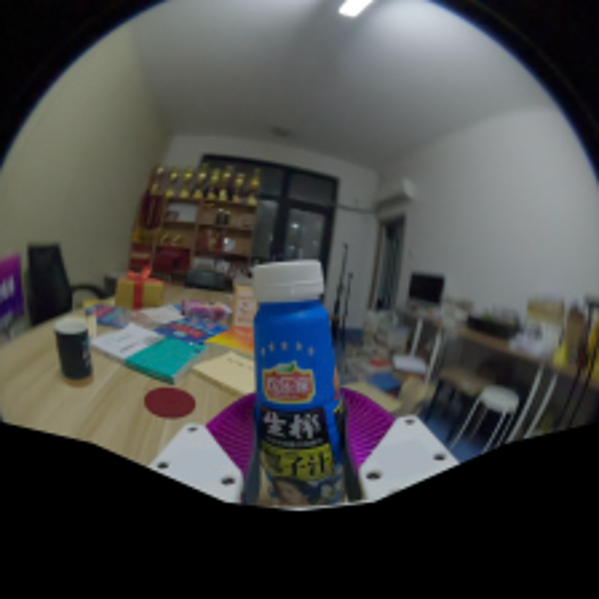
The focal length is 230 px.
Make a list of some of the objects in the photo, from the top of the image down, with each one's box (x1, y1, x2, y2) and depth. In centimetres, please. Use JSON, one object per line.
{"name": "white air conditioner", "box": [374, 179, 417, 211], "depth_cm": 289.8}
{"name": "black computer monitor", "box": [409, 273, 444, 305], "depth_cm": 249.0}
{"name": "gold gift box", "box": [115, 278, 163, 310], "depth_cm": 75.6}
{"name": "white booklet", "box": [139, 305, 185, 324], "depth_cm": 73.3}
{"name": "white booklet", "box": [91, 324, 163, 361], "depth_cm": 42.6}
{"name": "teal book", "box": [126, 340, 203, 385], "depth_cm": 41.8}
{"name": "dark red round coaster", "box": [144, 388, 195, 417], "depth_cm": 30.4}

